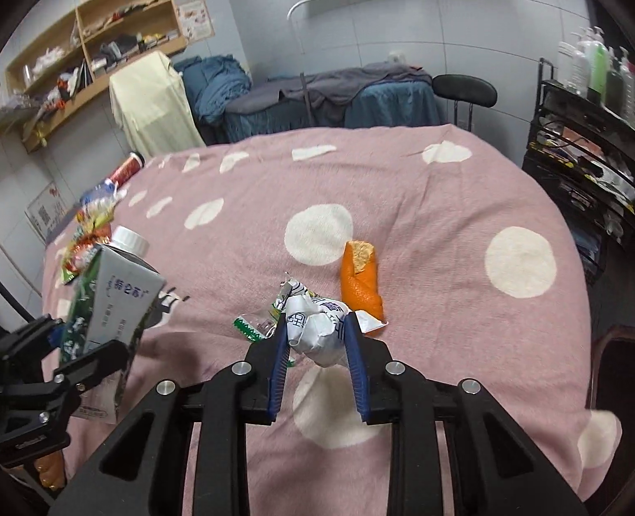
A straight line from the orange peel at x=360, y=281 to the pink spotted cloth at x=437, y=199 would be 10.9 cm long.
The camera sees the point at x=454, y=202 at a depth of 21.0 cm.
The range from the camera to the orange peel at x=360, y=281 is 21.1 cm.
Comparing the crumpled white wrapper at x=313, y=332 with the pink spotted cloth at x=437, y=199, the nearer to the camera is the crumpled white wrapper.
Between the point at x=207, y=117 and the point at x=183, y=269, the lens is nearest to the point at x=183, y=269.
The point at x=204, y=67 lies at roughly 172.2 cm from the camera.
